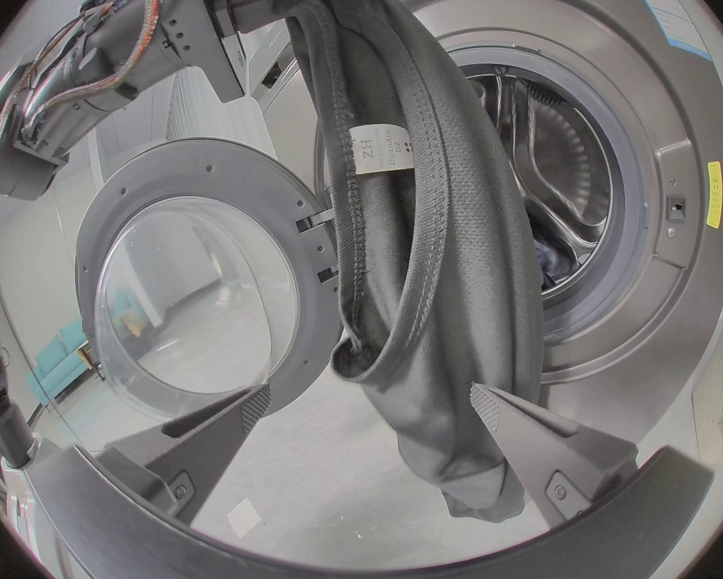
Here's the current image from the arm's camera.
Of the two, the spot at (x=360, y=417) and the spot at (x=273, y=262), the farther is the spot at (x=360, y=417).
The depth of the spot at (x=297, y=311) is 30.5 centimetres.
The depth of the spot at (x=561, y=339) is 18.0 centimetres.
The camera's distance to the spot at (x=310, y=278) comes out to 29.8 centimetres.
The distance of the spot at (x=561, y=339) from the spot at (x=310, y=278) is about 32.2 centimetres.
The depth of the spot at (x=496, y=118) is 29.7 centimetres.
